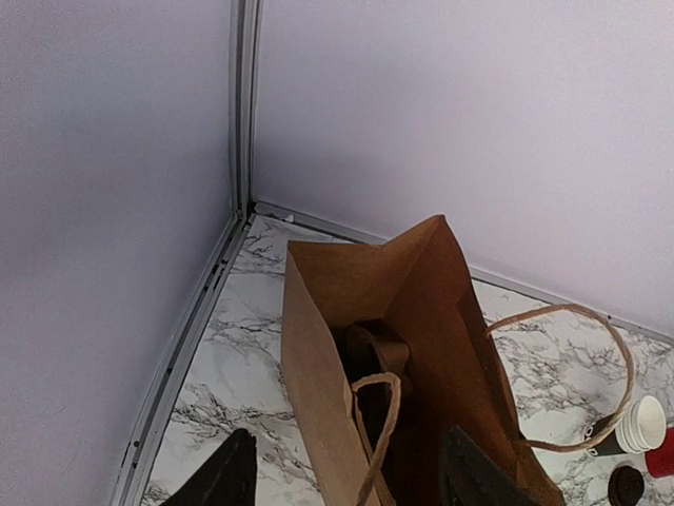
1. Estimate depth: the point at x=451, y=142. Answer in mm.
approx. 467 millimeters
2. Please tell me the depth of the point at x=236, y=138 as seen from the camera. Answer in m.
approx. 0.511 meters
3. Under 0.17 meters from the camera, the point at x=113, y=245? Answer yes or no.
no
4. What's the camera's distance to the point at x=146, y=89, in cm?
approx. 26.7 centimeters
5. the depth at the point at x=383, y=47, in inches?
approx. 15.0 inches
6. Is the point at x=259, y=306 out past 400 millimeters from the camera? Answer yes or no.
yes
